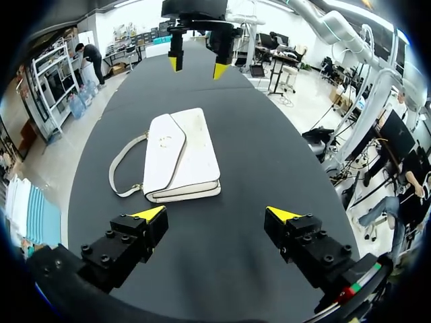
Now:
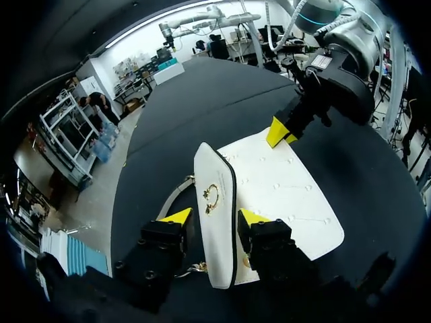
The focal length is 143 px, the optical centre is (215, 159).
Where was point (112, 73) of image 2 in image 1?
[111, 32]
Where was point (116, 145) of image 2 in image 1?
[91, 104]
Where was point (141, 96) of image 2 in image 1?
[129, 62]
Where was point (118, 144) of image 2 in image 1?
[93, 103]
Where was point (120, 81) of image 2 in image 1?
[115, 42]
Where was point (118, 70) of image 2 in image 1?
[117, 32]
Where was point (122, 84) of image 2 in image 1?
[115, 46]
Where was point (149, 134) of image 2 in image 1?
[125, 99]
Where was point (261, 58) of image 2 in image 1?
[251, 60]
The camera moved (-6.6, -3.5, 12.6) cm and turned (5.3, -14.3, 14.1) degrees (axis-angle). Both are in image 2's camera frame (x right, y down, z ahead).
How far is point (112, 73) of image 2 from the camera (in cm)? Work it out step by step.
In image 1: (111, 32)
Lens distortion: too large to triangulate
Estimated depth ≈ 351.0 cm
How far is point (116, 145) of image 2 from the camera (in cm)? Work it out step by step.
In image 1: (91, 104)
Lens distortion: too large to triangulate
Estimated depth ≈ 277.5 cm
